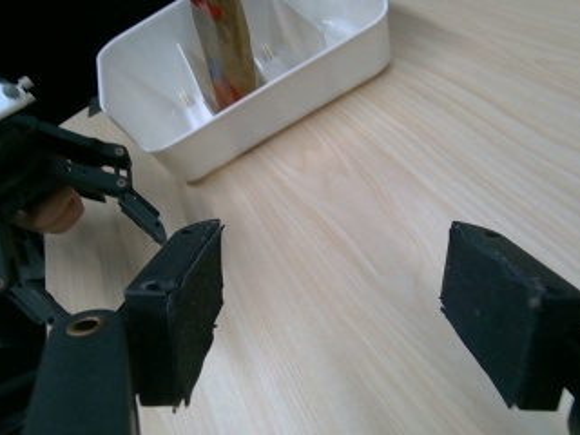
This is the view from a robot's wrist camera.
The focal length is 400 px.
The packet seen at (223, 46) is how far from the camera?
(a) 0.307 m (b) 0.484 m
(a)
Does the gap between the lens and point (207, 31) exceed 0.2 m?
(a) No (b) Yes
(b)
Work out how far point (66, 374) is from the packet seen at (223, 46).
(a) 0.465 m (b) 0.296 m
(b)
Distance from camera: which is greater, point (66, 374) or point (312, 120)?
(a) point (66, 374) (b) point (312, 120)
(b)
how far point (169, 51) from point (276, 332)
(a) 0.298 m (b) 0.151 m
(a)
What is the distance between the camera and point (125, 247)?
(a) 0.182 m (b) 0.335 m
(b)
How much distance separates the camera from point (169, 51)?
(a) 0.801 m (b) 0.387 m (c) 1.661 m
(b)
